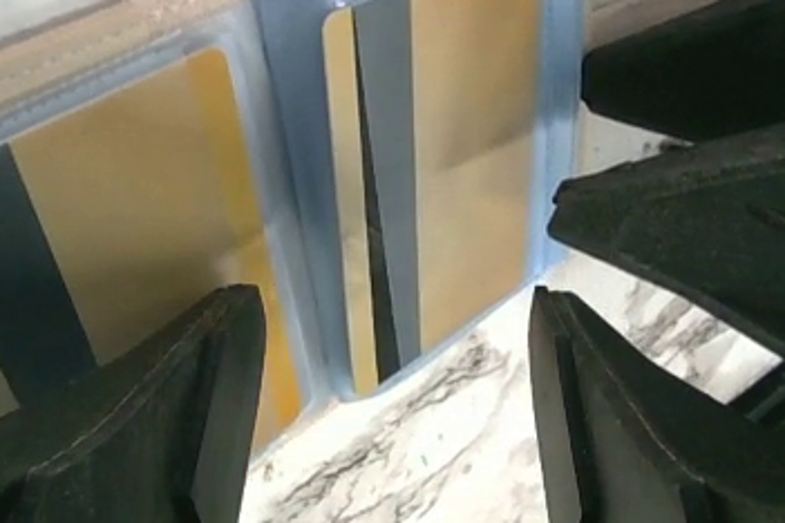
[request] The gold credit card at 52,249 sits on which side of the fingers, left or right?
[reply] Left.
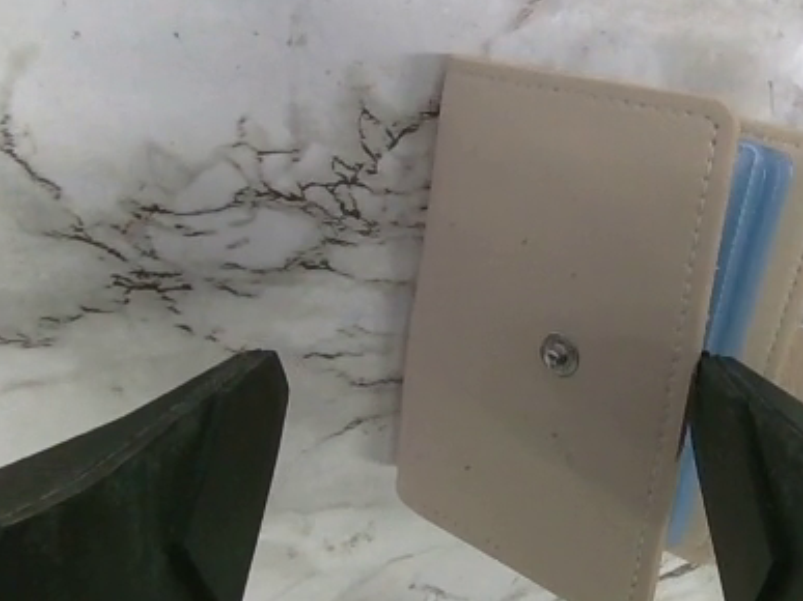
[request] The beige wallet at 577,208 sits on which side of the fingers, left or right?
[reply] Right.
